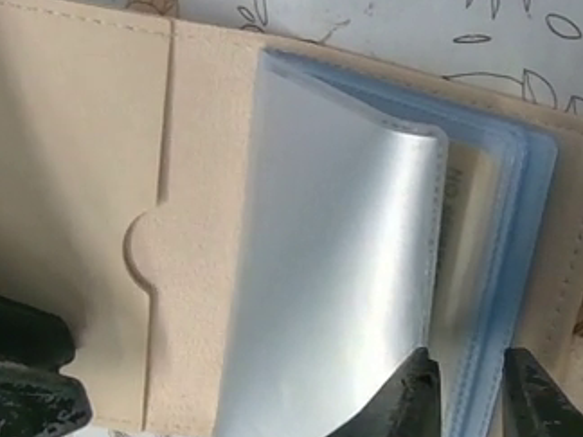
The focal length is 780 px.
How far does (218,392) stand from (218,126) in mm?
64

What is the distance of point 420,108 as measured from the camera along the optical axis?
0.488 ft

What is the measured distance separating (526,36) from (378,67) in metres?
0.033

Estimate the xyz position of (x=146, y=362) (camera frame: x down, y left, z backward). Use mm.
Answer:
(36, 34, -201)

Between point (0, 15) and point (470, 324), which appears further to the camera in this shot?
point (0, 15)

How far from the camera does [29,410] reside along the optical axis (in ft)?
0.562

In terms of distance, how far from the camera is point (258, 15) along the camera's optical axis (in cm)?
18.2

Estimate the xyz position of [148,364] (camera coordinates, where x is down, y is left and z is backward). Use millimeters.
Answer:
(36, 34, -202)

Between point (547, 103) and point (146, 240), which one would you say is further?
point (146, 240)

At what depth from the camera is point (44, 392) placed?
0.171 m

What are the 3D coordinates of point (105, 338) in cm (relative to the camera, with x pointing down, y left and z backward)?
(3.0, 4.3, -20.2)

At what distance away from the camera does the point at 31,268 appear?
0.198 metres

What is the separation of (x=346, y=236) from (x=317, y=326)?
0.075 ft

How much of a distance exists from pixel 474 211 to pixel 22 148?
101 millimetres

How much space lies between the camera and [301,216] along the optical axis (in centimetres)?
16.1

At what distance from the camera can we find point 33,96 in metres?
0.183

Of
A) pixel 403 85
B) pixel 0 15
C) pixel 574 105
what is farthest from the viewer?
pixel 0 15

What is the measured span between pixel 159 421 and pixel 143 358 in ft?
0.062

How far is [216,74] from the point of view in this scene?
176 millimetres

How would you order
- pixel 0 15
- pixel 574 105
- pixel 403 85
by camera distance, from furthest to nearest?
1. pixel 0 15
2. pixel 403 85
3. pixel 574 105

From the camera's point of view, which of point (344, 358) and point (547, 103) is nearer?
point (547, 103)

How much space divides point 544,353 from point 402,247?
0.036 meters

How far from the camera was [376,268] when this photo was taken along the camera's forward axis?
150mm
